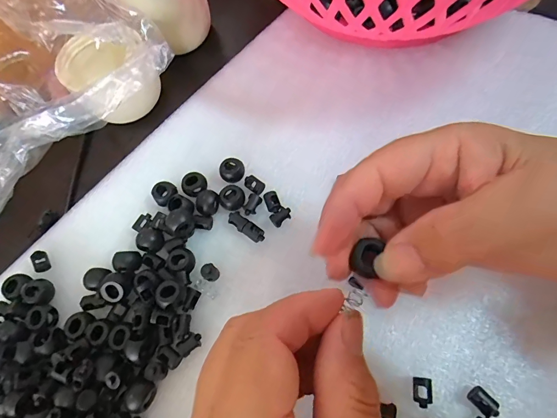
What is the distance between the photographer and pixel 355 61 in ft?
0.959

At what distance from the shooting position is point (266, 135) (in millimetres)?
274

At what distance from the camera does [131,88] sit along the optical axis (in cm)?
22.8

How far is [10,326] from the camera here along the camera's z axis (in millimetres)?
223

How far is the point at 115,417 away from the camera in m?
0.198

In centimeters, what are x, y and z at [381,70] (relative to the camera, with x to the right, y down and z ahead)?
(8.4, -11.3, 28.8)

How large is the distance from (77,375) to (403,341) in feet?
0.610

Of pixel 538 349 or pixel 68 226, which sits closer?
pixel 538 349

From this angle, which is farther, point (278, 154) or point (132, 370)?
point (278, 154)

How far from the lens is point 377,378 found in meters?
0.202

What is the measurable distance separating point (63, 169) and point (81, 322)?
0.147 meters

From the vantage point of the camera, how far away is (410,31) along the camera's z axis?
24.1cm

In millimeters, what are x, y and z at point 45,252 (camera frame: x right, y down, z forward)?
(-164, 31, 248)

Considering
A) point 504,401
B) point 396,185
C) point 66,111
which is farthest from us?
point 66,111

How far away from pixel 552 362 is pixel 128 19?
0.319 meters

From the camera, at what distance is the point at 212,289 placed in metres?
0.228

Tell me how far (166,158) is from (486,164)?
215 millimetres

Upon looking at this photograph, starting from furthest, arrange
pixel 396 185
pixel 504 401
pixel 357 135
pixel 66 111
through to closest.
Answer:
pixel 357 135, pixel 66 111, pixel 504 401, pixel 396 185

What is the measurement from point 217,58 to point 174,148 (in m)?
0.120

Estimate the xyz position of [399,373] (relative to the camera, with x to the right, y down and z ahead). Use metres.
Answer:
(0.069, 0.093, 0.201)

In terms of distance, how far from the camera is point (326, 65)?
29.5cm

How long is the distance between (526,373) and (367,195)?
150 millimetres

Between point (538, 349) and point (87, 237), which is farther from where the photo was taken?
point (87, 237)
